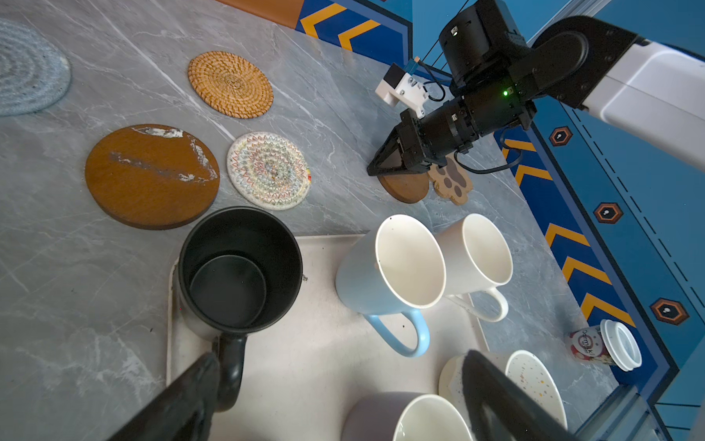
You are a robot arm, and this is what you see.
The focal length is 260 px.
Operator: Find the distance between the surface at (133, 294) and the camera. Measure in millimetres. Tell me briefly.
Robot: From where the picture was taken, the surface at (133, 294) is about 216mm away.
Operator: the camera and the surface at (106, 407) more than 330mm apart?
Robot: No
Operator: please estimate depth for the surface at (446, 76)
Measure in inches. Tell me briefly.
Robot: The surface at (446, 76) lies at roughly 28.3in from the camera.
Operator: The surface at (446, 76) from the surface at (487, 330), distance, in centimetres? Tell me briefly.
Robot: A straight line from the surface at (446, 76) to the surface at (487, 330) would be 60.8cm long.
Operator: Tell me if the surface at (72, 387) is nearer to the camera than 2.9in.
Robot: No
